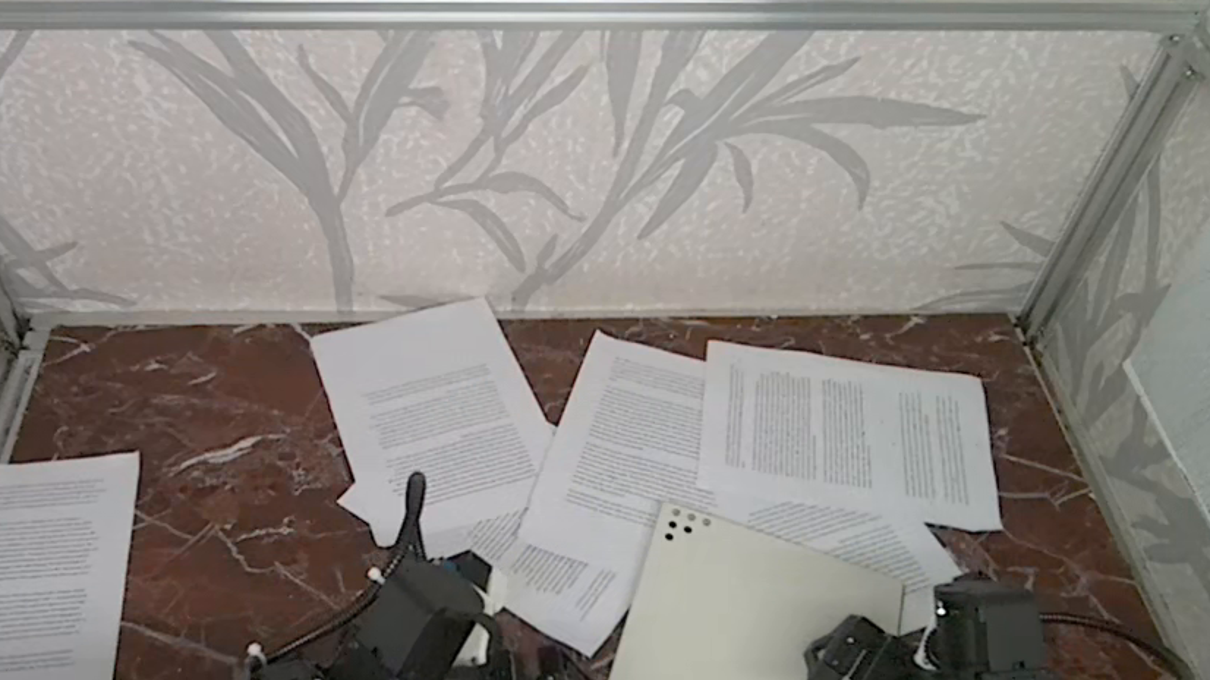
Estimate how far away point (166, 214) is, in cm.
116.3
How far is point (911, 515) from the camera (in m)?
1.085
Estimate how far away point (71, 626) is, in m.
0.989
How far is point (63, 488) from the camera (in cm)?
109.6
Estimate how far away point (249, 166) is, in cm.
111.8
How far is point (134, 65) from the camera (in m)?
1.025
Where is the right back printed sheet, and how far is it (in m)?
(911, 443), 1.138 m
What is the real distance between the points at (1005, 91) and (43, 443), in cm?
104.2
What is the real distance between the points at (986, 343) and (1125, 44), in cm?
34.4
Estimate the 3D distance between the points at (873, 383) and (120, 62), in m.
0.851
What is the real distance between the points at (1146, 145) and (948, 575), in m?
0.470
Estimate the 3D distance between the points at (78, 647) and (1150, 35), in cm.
114.0
